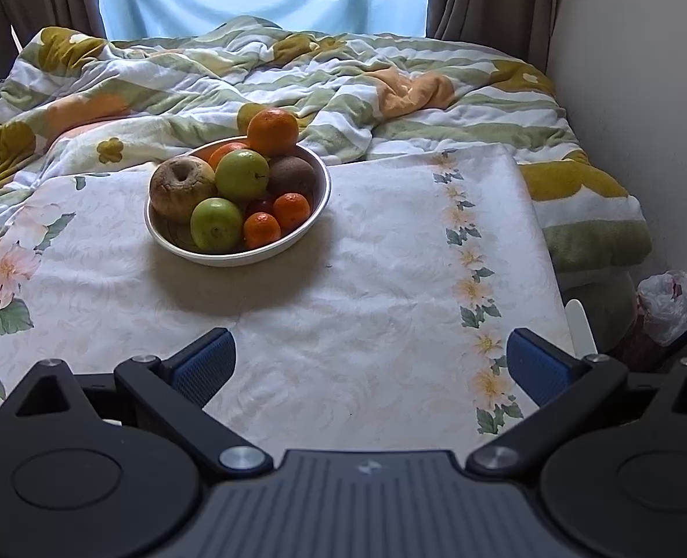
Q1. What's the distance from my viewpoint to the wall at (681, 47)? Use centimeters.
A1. Roughly 56.2 centimeters

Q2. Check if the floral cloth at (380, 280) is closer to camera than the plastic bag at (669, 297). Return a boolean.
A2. True

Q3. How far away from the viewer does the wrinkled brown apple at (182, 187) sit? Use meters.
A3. Roughly 0.386 meters

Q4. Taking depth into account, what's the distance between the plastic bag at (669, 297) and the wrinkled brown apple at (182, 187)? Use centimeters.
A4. Roughly 82.5 centimeters

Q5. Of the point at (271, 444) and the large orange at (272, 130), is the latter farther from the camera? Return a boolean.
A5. True

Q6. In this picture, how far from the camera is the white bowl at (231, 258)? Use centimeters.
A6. Roughly 36.1 centimeters

